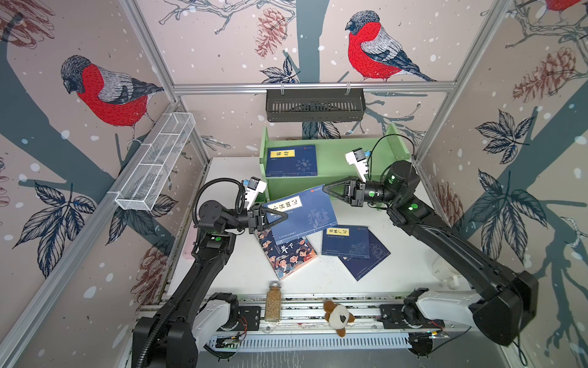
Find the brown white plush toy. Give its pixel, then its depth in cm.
(335, 313), 73.2 cm
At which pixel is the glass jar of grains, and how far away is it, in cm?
(273, 299), 74.0 cm
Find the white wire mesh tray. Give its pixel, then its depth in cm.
(154, 171), 76.3 cm
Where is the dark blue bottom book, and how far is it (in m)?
(359, 267), 0.845 m
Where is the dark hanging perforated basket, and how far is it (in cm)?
(294, 105), 107.7 cm
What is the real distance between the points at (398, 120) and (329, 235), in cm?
66.1
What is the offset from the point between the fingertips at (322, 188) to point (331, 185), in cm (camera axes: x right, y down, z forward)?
2.3, -1.0, -1.1
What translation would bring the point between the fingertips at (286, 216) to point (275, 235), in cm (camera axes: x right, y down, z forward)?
-3.3, 5.4, -0.4
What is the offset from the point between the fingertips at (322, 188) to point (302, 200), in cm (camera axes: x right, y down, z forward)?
-5.6, 3.3, 0.8
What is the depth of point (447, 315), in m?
0.548
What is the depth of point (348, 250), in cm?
87.5
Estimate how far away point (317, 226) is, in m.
0.626
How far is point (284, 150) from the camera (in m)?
0.846
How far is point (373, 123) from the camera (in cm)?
111.0
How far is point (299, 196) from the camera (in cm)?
61.4
